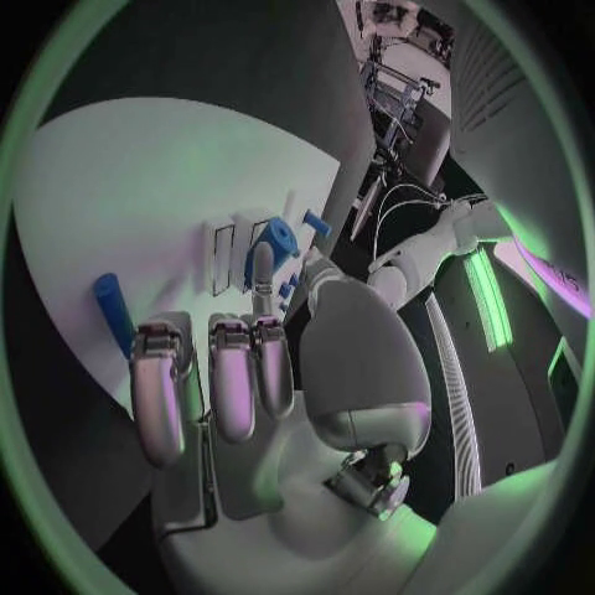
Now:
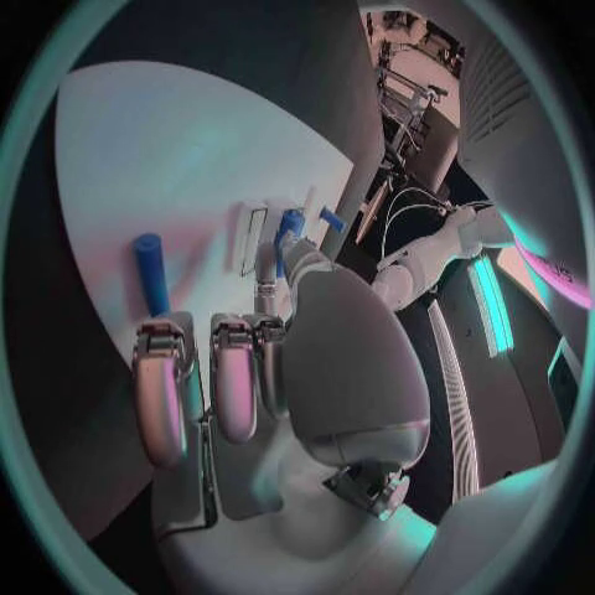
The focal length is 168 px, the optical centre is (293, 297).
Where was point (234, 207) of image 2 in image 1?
[199, 228]
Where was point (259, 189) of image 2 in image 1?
[226, 204]
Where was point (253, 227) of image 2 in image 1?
[220, 246]
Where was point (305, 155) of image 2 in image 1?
[279, 160]
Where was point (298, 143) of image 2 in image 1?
[268, 148]
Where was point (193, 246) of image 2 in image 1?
[158, 274]
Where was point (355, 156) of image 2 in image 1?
[341, 155]
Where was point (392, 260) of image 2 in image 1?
[384, 261]
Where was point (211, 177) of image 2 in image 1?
[166, 203]
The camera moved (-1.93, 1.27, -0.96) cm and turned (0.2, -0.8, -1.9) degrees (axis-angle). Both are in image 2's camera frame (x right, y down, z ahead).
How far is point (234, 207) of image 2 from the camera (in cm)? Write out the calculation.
Same point in image 1: (199, 228)
Lens distortion: too large to triangulate
Depth: about 11.1 cm
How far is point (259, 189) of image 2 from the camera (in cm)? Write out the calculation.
Same point in image 1: (226, 204)
Lens distortion: too large to triangulate
Depth: about 12.0 cm
